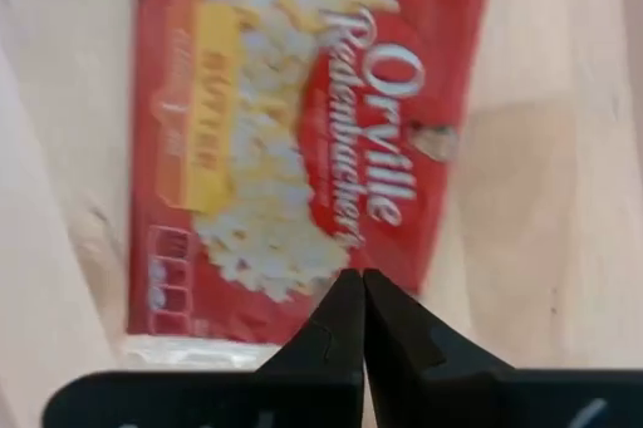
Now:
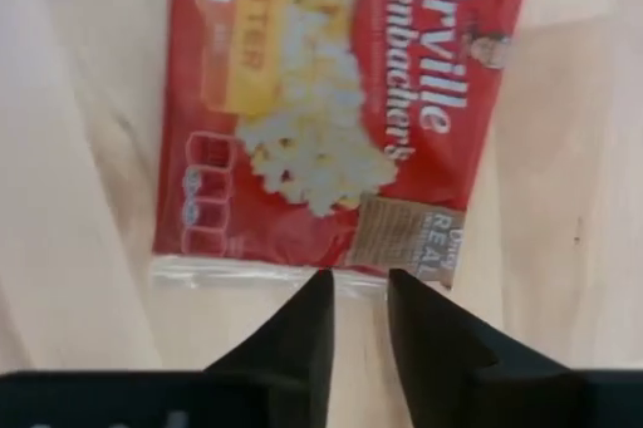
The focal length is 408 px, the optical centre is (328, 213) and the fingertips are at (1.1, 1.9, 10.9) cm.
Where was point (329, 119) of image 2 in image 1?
[279, 213]
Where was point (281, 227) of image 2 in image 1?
[241, 311]
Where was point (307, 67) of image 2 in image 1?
[256, 165]
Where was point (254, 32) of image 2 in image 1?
[207, 135]
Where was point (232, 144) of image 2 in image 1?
[191, 238]
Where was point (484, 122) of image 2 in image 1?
[434, 209]
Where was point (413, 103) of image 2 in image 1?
[361, 195]
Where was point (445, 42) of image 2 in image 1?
[389, 136]
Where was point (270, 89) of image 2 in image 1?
[224, 187]
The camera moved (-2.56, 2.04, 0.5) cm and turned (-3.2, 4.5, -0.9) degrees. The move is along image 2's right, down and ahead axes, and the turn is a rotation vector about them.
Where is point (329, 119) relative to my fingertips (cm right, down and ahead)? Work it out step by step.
Same point in image 1: (279, 213)
Lens distortion: small
Corrected for the turn = (279, 213) rotated by (3.2, -4.5, 0.9) degrees = (246, 189)
Shift in x = 246 - 329 = -83 px
Pixels from centre = 246 - 328 = -82 px
Depth = (focal length * move right - pixels from centre * move ahead) / shift = (408 * (-2.56) - (-82) * 0.5) / (-83) = (-1044.48 - (-41)) / (-83) = -1003.48 / (-83) = 12.1 cm
Right of the camera = (x - centre x) * depth / focal length = (329 - 328) * 12.1 / 408 = 0.0 cm
Down from the camera = (y - centre y) * depth / focal length = (119 - 213) * 12.1 / 408 = -2.8 cm
Offset = (right, down, depth) - fingertips = (0.0, -2.8, 12.1) - (1.1, 1.9, 10.9) = (-1.1, -4.7, 1.2) cm
Between the fingers? no
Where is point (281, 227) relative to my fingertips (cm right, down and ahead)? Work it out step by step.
Same point in image 1: (241, 311)
Lens distortion: small
Corrected for the turn = (241, 311) rotated by (3.2, -4.5, 0.9) degrees = (207, 287)
Shift in x = 207 - 281 = -74 px
Pixels from centre = 207 - 328 = -121 px
Depth = (focal length * move right - pixels from centre * move ahead) / shift = (408 * (-2.56) - (-121) * 0.5) / (-74) = (-1044.48 - (-60.5)) / (-74) = -983.98 / (-74) = 13.3 cm
Right of the camera = (x - centre x) * depth / focal length = (281 - 328) * 13.3 / 408 = -1.5 cm
Down from the camera = (y - centre y) * depth / focal length = (227 - 213) * 13.3 / 408 = 0.5 cm
Offset = (right, down, depth) - fingertips = (-1.5, 0.5, 13.3) - (1.1, 1.9, 10.9) = (-2.6, -1.4, 2.4) cm
Between the fingers? no
